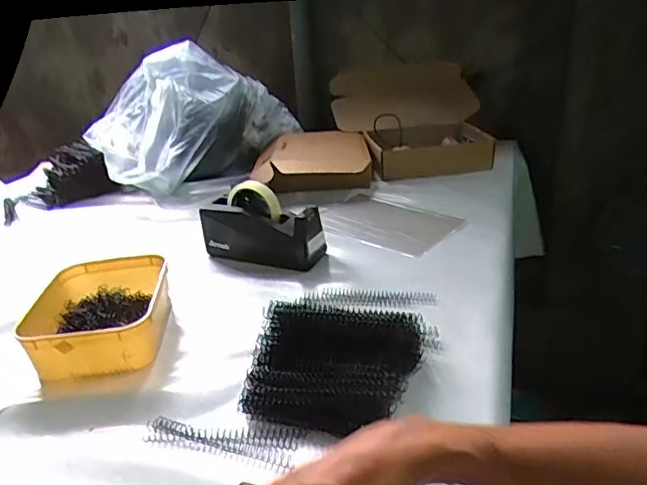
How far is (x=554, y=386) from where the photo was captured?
1.690m

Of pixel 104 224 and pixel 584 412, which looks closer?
pixel 104 224

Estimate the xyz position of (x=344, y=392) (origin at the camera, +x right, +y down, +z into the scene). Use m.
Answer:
(0.020, 0.147, 0.501)

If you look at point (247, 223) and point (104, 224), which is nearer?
point (247, 223)

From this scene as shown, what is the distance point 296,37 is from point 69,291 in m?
1.144

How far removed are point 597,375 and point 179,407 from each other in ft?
4.855

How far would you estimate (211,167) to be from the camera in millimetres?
1311

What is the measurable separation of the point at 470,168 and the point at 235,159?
0.590 m

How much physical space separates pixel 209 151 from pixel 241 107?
137mm

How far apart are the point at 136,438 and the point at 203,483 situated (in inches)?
3.87

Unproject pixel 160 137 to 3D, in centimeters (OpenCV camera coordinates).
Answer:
(-36.4, -23.4, 114.0)

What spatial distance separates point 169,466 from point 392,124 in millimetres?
1024

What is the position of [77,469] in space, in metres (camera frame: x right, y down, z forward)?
(-0.237, 0.219, 0.491)

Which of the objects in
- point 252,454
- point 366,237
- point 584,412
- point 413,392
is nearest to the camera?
point 252,454

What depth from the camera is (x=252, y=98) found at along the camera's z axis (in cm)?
131.5

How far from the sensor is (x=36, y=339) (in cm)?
58.7

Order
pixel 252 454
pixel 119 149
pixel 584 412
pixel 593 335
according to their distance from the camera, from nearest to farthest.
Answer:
pixel 252 454 → pixel 119 149 → pixel 593 335 → pixel 584 412

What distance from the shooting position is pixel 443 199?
1.127 metres

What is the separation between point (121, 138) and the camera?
1.281 m

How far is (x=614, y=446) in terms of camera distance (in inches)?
12.51

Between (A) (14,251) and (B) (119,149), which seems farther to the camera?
(B) (119,149)

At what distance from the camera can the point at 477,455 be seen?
28.7cm

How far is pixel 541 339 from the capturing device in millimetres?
1509
